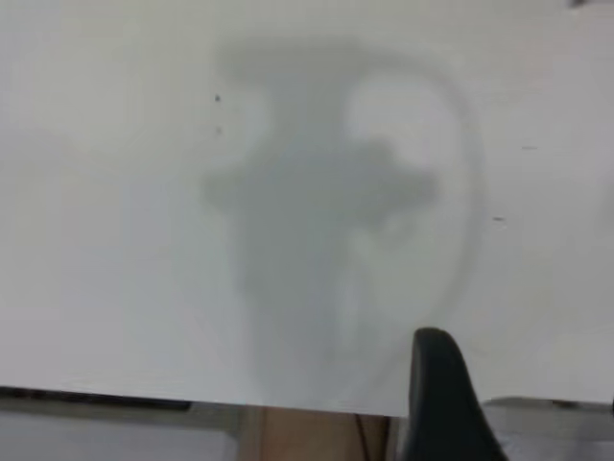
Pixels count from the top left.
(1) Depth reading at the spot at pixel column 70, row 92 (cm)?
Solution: 41.9
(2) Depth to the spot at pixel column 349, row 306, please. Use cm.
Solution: 44.3
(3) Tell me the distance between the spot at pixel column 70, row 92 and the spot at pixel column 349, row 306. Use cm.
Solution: 25.3
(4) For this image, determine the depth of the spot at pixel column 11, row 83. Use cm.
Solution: 42.0
